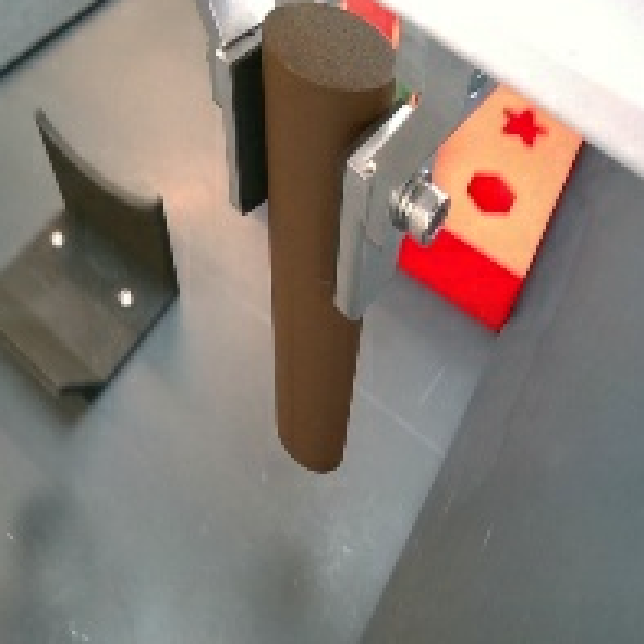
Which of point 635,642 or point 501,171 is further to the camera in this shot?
point 501,171

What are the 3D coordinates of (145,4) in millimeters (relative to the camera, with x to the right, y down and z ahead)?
(-196, -265, 554)

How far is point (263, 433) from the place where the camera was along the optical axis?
0.333 meters

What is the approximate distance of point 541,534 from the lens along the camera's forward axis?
0.247 m

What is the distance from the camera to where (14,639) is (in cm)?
26.6

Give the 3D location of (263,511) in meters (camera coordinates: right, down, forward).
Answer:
(-0.036, 0.087, 0.310)

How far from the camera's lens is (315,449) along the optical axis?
0.211m

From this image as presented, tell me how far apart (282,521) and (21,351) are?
0.595ft

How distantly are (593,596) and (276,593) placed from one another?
0.522ft

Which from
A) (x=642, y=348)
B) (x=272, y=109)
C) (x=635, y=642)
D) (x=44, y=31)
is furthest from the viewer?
(x=44, y=31)

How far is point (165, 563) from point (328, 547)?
96mm

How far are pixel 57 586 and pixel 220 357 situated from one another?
0.480ft

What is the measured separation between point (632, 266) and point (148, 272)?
323 mm

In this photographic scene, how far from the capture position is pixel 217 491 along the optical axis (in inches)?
12.30

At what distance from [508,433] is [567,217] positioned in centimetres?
17.3

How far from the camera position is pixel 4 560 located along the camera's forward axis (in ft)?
0.930

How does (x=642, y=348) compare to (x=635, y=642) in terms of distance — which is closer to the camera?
(x=635, y=642)

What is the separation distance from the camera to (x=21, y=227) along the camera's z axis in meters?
0.399

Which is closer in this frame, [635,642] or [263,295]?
[635,642]

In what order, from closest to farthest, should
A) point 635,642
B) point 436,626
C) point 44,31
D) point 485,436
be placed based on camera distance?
point 635,642, point 436,626, point 485,436, point 44,31

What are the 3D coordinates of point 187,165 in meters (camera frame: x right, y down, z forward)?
(-0.118, -0.104, 0.443)

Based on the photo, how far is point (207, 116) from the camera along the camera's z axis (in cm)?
47.4

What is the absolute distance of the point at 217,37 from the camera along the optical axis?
0.402ft
